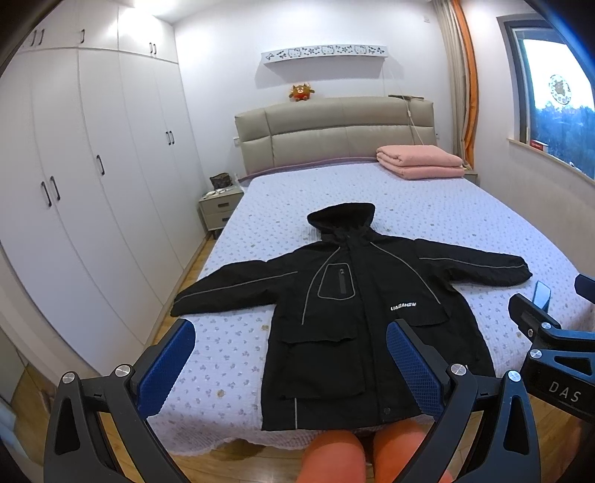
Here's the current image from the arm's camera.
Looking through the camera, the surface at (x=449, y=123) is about 6.0 ft away.
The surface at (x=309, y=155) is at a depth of 6.2 ft.
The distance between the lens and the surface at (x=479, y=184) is 5.9 ft.
